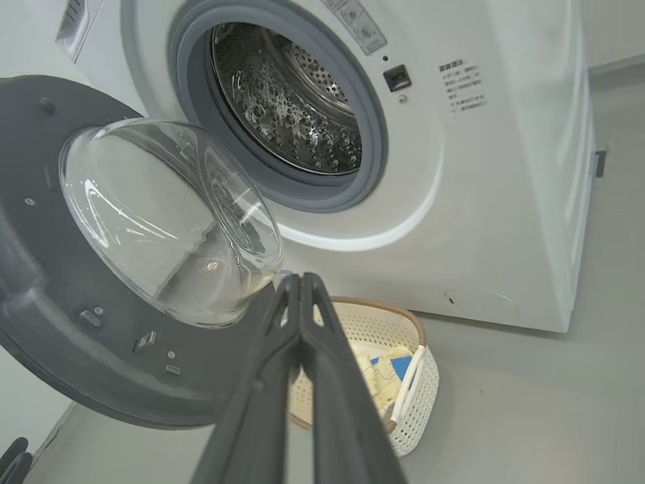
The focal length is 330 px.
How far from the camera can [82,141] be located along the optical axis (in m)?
0.290

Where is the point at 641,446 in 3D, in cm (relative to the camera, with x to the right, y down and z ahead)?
(37.8, 24.1, 39.5)

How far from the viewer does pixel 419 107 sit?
32.4 cm

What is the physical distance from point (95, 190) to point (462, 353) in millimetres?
578

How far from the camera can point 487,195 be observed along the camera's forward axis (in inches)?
13.87

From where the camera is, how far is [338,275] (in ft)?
2.227

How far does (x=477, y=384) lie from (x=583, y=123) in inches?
17.50

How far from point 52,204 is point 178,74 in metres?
0.281

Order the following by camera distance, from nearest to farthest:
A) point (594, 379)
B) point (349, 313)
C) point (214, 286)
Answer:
1. point (214, 286)
2. point (594, 379)
3. point (349, 313)

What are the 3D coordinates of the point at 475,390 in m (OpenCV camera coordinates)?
(0.237, 0.232, 0.531)

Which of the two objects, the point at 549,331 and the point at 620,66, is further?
the point at 620,66

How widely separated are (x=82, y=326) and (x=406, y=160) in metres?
0.347

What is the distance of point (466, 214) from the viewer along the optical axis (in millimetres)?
388

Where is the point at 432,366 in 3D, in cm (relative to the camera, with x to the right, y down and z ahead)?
(16.3, 18.5, 50.7)

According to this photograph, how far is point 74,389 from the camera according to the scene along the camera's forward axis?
22.1 centimetres

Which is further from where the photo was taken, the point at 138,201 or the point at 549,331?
the point at 549,331

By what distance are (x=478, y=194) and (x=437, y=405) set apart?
1.192 feet

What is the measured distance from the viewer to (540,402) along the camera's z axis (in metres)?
0.477

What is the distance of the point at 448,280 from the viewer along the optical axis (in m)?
0.514

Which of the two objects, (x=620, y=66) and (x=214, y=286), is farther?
(x=620, y=66)

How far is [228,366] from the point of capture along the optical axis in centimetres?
32.9

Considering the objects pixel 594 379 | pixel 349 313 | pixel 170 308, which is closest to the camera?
pixel 170 308

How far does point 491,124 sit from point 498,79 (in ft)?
0.131
